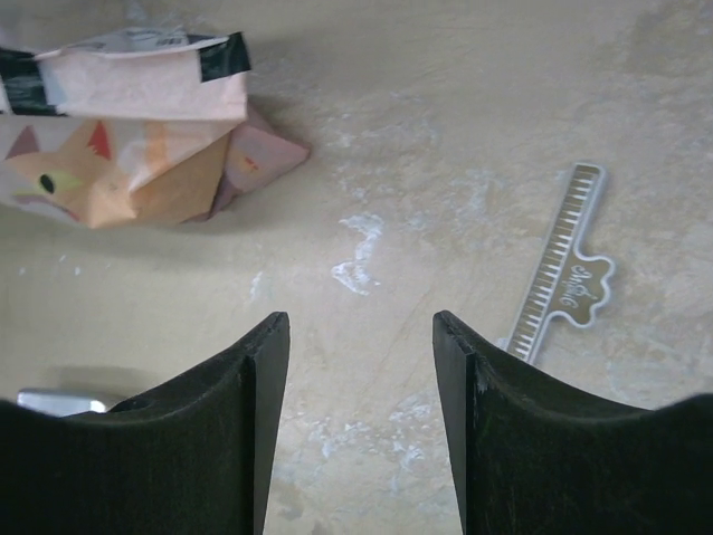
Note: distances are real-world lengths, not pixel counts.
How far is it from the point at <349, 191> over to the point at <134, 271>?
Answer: around 208mm
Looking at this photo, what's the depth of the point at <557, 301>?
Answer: around 276mm
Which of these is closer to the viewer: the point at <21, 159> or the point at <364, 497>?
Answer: the point at <21, 159>
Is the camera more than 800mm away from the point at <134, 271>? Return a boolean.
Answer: false
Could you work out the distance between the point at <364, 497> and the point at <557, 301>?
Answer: around 198mm
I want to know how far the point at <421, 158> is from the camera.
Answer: around 308mm
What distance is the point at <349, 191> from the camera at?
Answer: around 325mm
